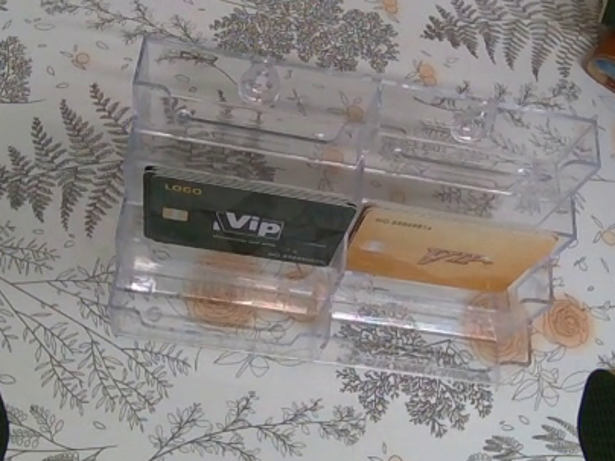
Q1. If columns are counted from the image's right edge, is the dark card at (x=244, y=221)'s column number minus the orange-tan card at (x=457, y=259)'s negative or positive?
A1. positive

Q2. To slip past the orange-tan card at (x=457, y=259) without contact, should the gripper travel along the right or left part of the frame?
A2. left

